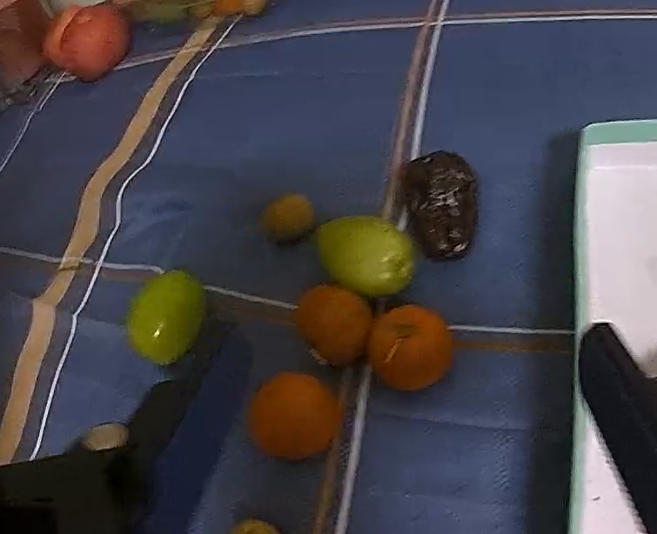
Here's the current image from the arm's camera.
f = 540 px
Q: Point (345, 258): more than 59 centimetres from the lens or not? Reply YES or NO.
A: NO
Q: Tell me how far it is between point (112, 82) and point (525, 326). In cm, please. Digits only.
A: 43.6
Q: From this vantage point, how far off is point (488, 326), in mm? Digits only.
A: 228
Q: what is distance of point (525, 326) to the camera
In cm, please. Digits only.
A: 22.2
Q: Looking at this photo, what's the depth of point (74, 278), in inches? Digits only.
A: 13.4
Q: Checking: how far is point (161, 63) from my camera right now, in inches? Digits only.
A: 17.7
